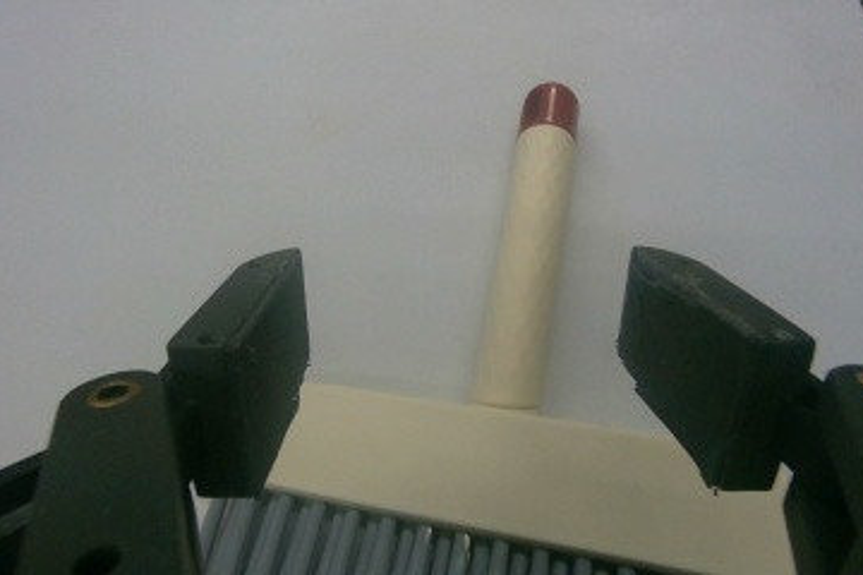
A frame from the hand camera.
<question>how far away is the handle from the camera in this shot
Options: 18.6 cm | 38.0 cm</question>
<answer>18.6 cm</answer>
<question>Can you tell whether the handle is broader than 1 cm?
Options: No | Yes</question>
<answer>Yes</answer>
